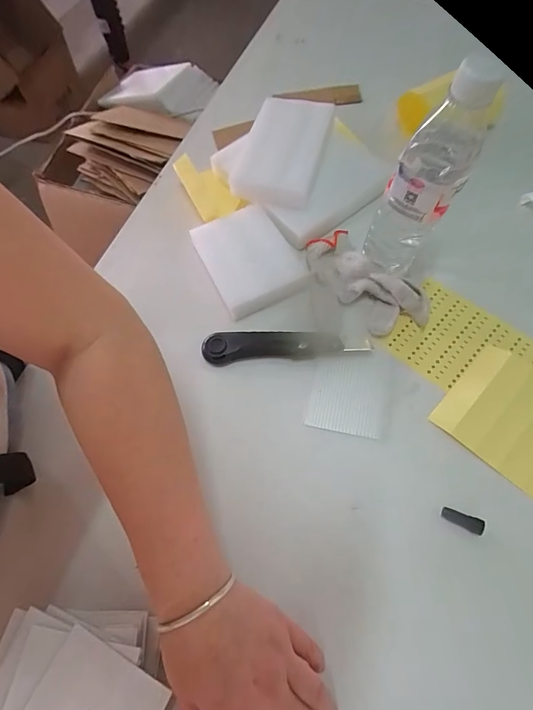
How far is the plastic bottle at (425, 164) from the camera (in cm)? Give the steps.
Endpoints: (501, 63), (371, 262)
Actual size: about 23.6 cm
Size in the image = sqrt((501 - 371)^2 + (262 - 63)^2) = 238 px
Focal length: about 380 px
Depth = focal length * actual size / size in the image = 380 * 23.6 / 238 = 37.7 cm
